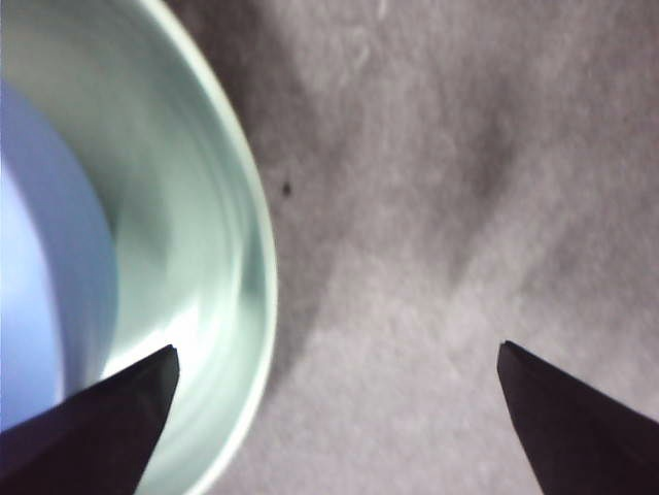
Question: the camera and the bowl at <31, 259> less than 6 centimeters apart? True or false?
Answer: false

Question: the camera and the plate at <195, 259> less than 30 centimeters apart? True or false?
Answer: true

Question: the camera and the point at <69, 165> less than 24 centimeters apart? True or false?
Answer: true

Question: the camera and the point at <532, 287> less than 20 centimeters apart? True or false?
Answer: true

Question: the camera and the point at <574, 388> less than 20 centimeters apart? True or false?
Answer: true

